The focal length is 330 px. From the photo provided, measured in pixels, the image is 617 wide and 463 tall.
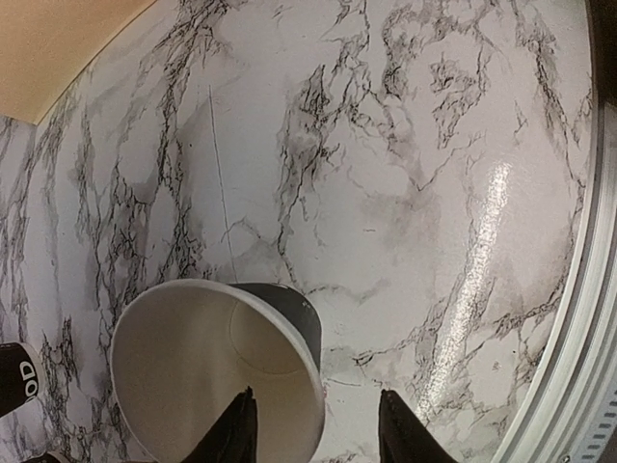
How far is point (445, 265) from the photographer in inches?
7.71

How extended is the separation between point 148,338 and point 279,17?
239mm

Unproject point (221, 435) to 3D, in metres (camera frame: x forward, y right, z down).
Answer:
(0.067, -0.023, 0.048)

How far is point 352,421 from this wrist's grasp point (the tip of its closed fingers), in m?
0.135

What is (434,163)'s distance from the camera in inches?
7.80

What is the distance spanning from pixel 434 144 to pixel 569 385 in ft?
0.695

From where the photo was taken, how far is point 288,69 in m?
0.213

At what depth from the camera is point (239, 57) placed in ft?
0.720

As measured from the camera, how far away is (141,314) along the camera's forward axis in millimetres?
113

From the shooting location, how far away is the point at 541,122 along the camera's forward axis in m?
0.186

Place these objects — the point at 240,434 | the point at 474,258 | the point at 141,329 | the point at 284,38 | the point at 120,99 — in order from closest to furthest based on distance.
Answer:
the point at 240,434 < the point at 141,329 < the point at 474,258 < the point at 284,38 < the point at 120,99

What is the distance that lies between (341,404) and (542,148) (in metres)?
0.229

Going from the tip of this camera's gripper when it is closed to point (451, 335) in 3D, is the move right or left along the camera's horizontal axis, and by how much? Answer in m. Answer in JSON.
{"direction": "right", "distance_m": 0.089}

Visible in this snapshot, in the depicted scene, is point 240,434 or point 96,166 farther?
point 96,166

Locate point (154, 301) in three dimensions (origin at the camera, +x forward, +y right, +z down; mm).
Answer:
(115, -62, 25)

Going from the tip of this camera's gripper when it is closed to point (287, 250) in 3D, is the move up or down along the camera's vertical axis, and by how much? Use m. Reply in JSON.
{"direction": "up", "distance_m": 0.045}

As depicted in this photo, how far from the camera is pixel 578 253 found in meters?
0.182

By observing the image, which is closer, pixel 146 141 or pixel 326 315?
pixel 326 315

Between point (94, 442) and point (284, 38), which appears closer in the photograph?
point (284, 38)

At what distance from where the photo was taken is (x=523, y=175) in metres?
0.189

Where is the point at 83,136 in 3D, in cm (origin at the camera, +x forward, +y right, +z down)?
(24.1, -21.6, -9.5)

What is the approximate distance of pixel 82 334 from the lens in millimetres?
237

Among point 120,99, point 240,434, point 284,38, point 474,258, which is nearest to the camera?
point 240,434

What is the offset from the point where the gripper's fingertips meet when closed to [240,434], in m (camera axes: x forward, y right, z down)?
(-0.020, -0.020, -0.002)

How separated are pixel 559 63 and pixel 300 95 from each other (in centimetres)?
21.2

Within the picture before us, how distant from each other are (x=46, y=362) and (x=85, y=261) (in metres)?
0.138

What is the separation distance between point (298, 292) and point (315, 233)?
40 millimetres
